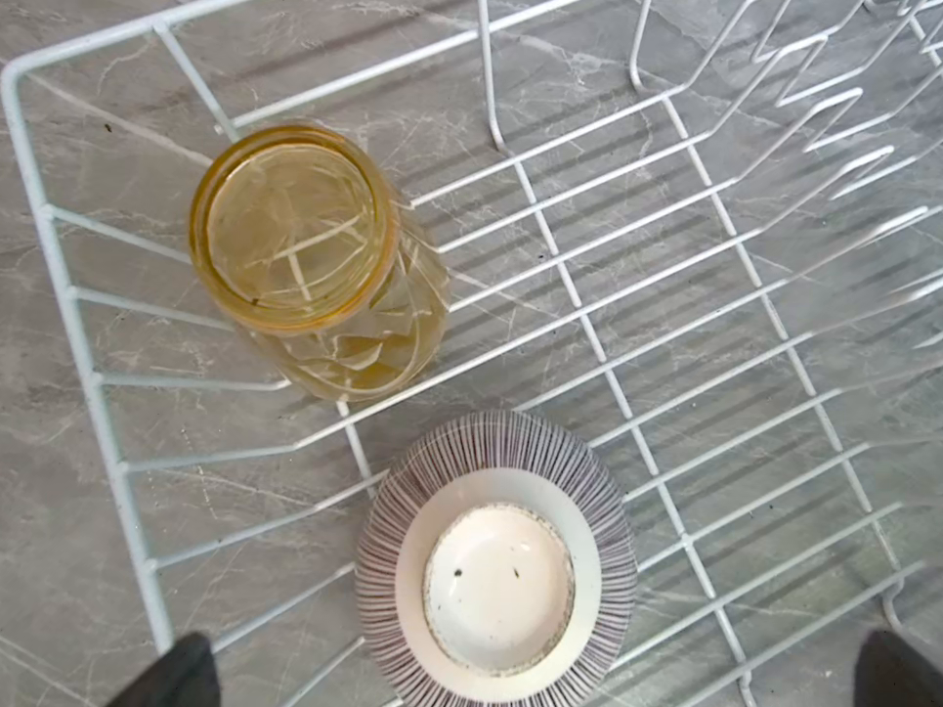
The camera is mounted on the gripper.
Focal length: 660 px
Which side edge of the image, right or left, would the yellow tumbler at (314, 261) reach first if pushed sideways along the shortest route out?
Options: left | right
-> left
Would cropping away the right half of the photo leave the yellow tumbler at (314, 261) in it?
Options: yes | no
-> yes
